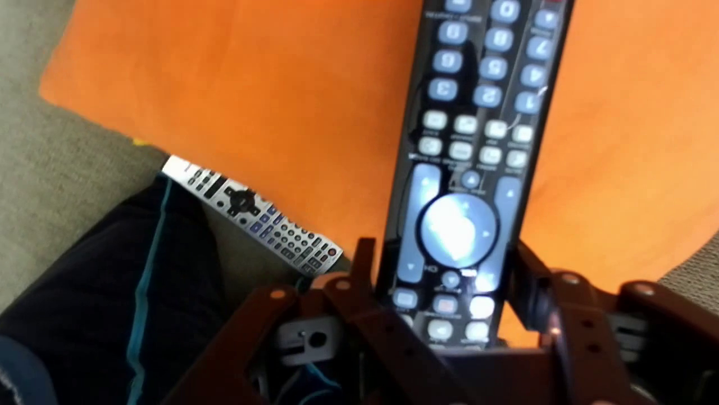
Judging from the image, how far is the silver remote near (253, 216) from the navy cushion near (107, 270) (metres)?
Somewhere around 0.130 metres.

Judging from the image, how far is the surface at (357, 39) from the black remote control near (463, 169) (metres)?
Somewhere around 0.074 metres.

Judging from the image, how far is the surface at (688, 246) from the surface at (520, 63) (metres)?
Somewhere around 0.183 metres.

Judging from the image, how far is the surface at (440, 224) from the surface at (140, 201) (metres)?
Somewhere around 0.334 metres.

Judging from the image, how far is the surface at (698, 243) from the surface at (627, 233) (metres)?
Somewhere around 0.057 metres.

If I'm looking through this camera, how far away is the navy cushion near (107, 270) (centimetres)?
Roughly 30.6 centimetres from the viewpoint.

